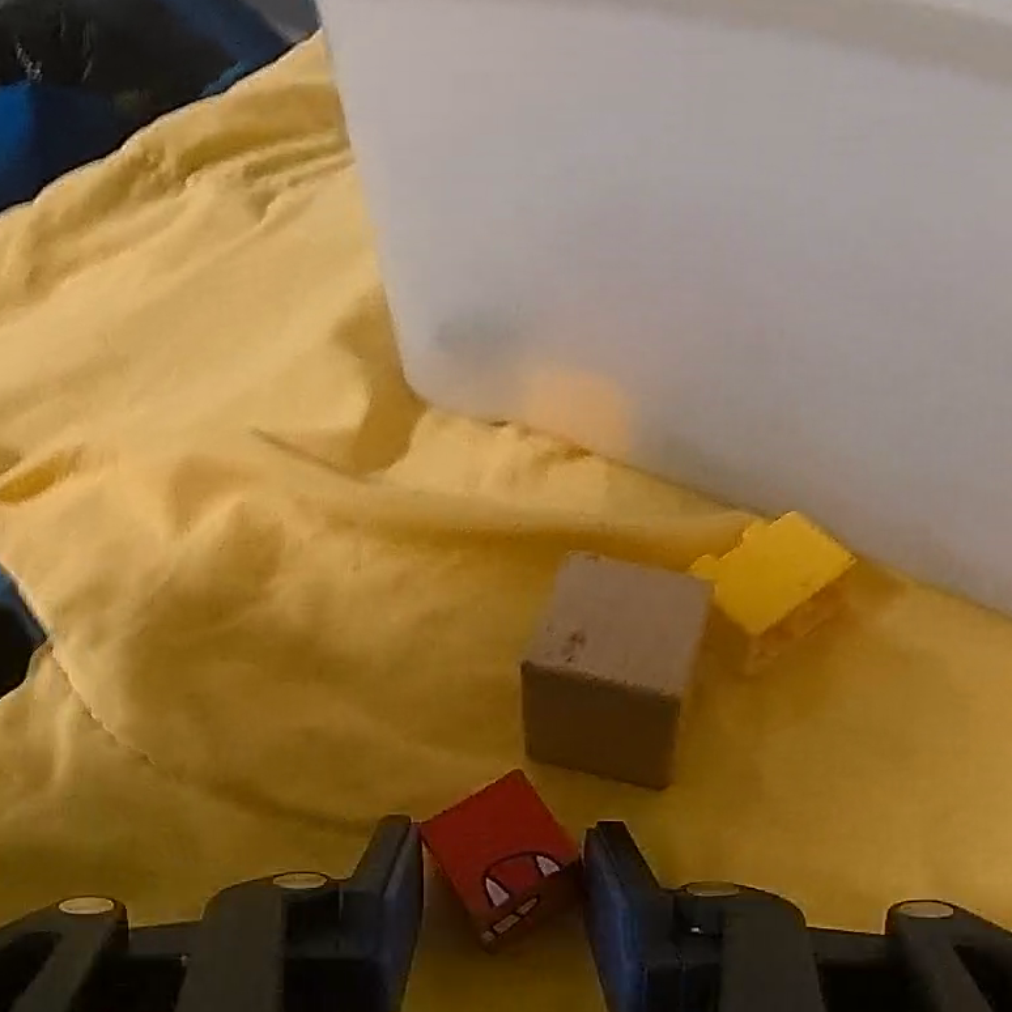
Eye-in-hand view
(1) Project the centers of the small red cube at [501, 872] and the yellow brick at [774, 589] onto the image's horizontal axis. Which end of the resulting interval, left or right, comes from the small red cube at [501, 872]?
Solution: left
(2) Where would you grab the white plastic bin at [905, 288], its right or left side, to pull it out toward the nearest side edge of the image?
Solution: right
(3) Does a push to the right in the image carry the yellow brick at [774, 589] toward or away from the brown wooden cube at [615, 670]?
Solution: away from
